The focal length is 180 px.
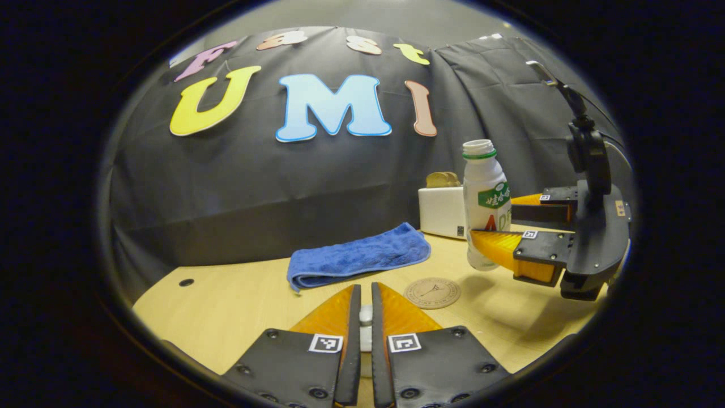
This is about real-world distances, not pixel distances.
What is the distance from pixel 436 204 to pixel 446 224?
75mm

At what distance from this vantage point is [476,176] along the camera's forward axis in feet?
0.56

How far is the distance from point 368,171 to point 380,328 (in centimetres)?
56.8

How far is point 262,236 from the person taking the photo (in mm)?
501

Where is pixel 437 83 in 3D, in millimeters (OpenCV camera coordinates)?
(360, -727, 665)

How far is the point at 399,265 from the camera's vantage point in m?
0.40

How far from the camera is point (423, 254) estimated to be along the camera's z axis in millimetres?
410

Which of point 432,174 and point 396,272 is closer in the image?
point 396,272

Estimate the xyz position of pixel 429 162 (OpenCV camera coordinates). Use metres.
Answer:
(0.251, -0.210, 0.692)

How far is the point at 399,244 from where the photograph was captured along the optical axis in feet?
1.54

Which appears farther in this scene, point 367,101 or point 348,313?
point 367,101

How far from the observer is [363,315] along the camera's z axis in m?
0.09

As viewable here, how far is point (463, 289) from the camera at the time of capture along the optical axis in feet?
0.81

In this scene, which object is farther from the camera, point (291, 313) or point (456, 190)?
point (456, 190)

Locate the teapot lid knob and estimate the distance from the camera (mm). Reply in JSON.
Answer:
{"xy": [366, 313], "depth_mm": 92}

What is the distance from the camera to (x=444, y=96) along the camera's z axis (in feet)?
2.24

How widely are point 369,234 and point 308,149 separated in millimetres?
383

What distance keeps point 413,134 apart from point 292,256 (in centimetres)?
64.7
